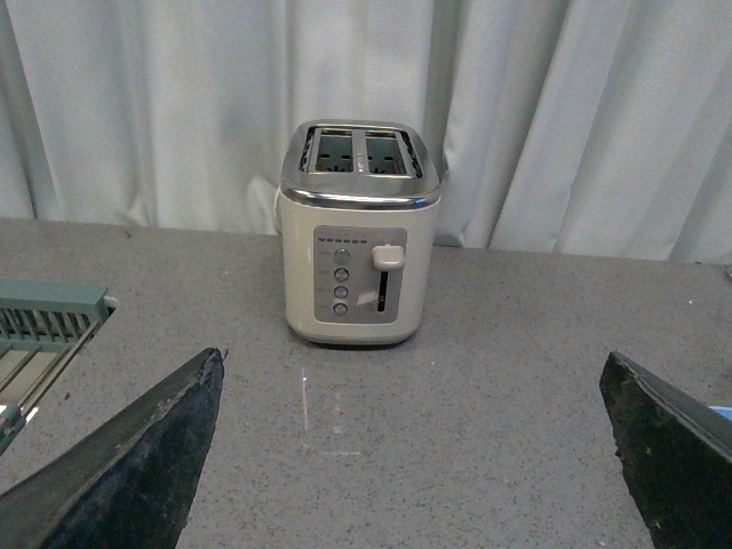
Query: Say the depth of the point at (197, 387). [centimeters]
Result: 8.5 cm
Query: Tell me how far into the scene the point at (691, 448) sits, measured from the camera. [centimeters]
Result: 7.4 cm
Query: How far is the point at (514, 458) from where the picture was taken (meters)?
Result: 0.399 m
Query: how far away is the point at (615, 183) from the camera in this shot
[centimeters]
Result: 63.9 cm
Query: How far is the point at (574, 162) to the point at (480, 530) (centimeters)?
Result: 48.5 cm
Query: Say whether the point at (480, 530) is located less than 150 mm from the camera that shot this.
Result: no
